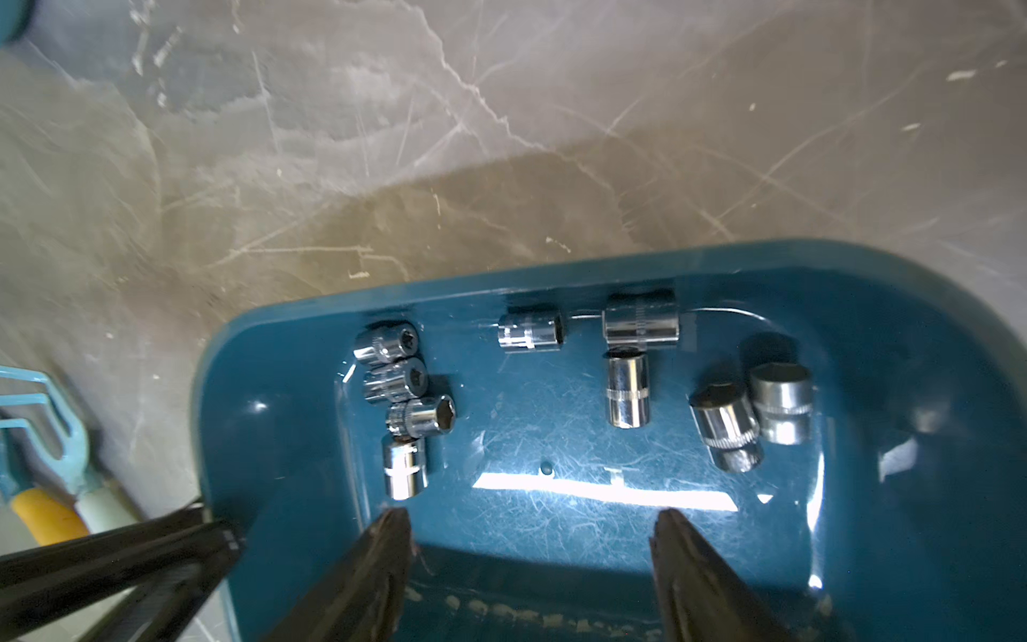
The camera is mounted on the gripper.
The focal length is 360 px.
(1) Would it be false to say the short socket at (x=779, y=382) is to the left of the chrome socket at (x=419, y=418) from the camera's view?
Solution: Yes.
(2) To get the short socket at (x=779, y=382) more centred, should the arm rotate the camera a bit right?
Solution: Yes.
